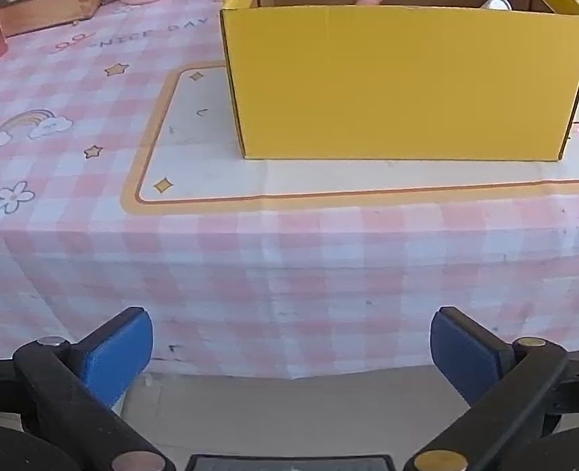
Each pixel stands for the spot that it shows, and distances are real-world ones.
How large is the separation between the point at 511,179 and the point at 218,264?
21.0cm

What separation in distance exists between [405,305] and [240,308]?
11.9 centimetres

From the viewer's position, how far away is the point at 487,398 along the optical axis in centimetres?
7.5

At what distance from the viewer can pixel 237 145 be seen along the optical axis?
385mm

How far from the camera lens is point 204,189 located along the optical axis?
35.3 centimetres

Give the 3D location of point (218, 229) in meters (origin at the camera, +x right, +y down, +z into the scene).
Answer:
(-0.045, -0.004, 0.327)

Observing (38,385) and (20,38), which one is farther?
(20,38)

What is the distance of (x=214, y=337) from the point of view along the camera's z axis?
0.41 m

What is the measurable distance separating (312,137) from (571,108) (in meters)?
0.18

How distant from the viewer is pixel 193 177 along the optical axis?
0.36m

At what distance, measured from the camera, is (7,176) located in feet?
1.26

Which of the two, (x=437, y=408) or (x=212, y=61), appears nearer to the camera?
(x=212, y=61)

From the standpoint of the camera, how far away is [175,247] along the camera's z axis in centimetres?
33.3

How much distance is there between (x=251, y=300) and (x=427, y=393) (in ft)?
2.52

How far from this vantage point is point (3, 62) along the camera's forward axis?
0.55 metres

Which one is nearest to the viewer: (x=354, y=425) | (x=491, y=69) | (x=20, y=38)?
(x=491, y=69)

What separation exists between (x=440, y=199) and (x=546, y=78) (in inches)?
4.28

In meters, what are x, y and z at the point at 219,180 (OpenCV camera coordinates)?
(-0.049, -0.038, 0.358)

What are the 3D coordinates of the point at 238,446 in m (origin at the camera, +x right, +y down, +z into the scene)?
(-0.100, 0.419, 0.958)

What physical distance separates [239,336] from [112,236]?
5.23 inches

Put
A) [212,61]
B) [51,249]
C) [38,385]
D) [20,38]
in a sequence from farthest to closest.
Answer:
[20,38], [212,61], [51,249], [38,385]

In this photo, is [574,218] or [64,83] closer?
[574,218]

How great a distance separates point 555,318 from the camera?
0.38m
